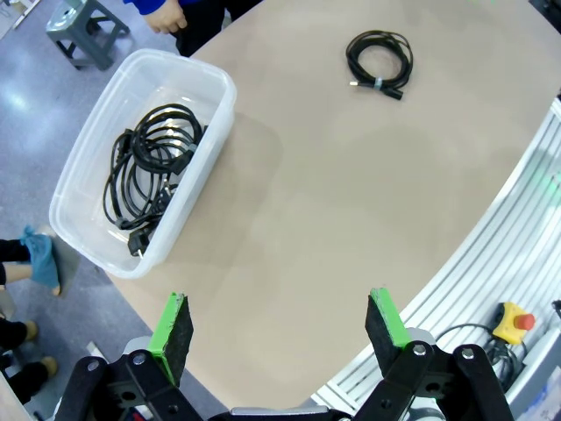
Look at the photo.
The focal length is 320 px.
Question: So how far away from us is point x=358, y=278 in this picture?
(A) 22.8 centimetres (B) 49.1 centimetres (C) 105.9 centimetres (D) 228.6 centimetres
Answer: B

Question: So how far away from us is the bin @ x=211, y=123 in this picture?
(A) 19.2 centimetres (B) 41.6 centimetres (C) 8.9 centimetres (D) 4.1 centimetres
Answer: B

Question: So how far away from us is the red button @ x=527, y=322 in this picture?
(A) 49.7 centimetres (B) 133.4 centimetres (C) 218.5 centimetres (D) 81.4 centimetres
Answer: A

